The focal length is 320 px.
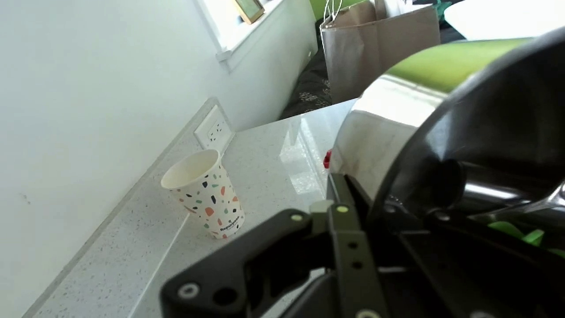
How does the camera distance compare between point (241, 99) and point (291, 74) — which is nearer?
point (241, 99)

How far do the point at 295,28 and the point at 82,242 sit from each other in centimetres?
160.9

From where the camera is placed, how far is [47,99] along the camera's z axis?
1.353ft

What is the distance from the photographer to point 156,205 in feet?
1.698

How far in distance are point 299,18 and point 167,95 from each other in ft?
4.933

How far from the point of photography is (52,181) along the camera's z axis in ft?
1.293

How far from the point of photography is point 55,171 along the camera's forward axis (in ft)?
1.310

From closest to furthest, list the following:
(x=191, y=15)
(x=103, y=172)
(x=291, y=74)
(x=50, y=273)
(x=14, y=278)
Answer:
(x=14, y=278), (x=50, y=273), (x=103, y=172), (x=191, y=15), (x=291, y=74)

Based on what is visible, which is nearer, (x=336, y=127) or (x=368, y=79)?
(x=336, y=127)

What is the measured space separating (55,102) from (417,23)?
725mm

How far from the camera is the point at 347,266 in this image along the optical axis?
0.087 metres

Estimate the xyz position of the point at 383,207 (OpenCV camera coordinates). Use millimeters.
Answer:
(38, 18, 124)

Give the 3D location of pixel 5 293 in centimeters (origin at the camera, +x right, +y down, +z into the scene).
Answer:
(-28.1, 13.3, 32.6)

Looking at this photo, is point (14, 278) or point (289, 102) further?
point (289, 102)

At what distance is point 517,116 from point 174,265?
18.19 inches

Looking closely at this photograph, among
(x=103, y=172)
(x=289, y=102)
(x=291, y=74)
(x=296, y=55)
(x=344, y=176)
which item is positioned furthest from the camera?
(x=296, y=55)

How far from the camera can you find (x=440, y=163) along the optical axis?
19.7 cm

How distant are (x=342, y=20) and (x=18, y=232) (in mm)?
996

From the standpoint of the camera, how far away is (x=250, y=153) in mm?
691

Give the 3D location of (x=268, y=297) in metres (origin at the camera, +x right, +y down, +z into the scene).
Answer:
(-0.006, 0.046, 0.108)

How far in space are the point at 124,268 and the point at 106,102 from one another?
0.246 m

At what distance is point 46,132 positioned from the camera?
0.400 meters

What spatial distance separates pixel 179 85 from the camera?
67.7cm
